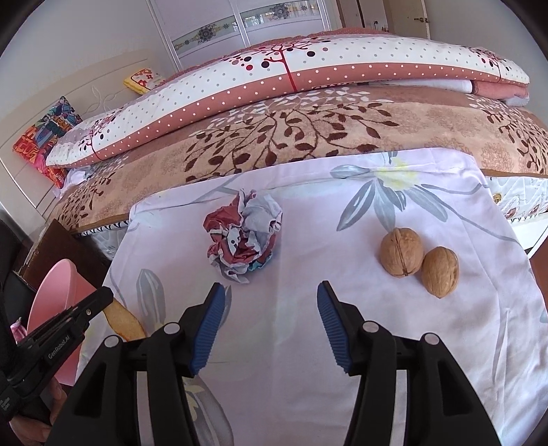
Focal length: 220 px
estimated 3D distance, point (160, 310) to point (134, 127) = 510 mm.
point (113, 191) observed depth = 383 mm.
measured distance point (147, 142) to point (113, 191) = 183 mm.
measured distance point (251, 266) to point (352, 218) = 100 mm.
